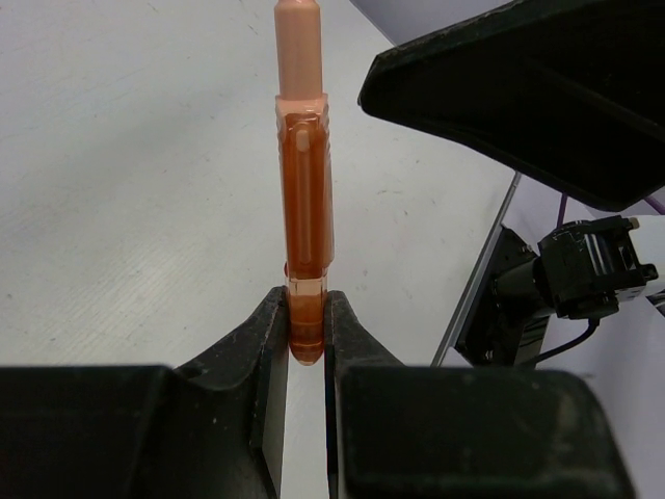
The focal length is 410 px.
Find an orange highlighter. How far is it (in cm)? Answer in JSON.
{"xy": [301, 99], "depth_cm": 9.3}
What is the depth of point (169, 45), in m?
0.388
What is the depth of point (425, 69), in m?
0.089
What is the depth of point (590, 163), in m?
0.103
